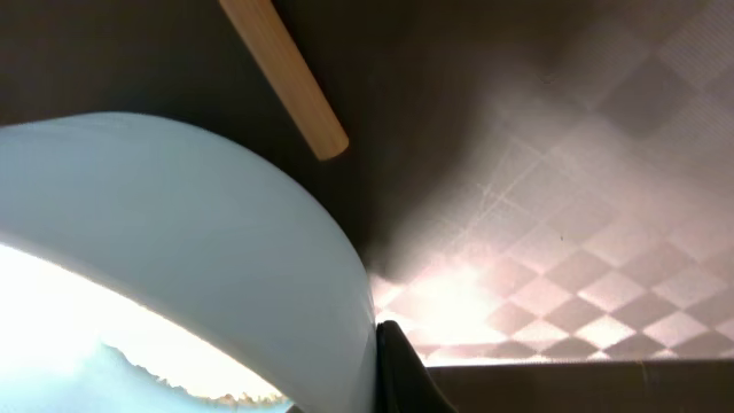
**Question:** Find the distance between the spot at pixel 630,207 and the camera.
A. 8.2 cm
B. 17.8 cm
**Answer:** A.

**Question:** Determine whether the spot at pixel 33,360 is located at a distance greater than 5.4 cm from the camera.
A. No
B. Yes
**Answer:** B.

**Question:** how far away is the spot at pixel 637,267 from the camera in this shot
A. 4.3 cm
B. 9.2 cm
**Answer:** B.

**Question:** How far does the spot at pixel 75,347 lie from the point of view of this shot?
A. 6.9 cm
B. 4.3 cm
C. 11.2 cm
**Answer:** C.

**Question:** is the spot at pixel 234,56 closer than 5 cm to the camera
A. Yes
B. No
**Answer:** B.

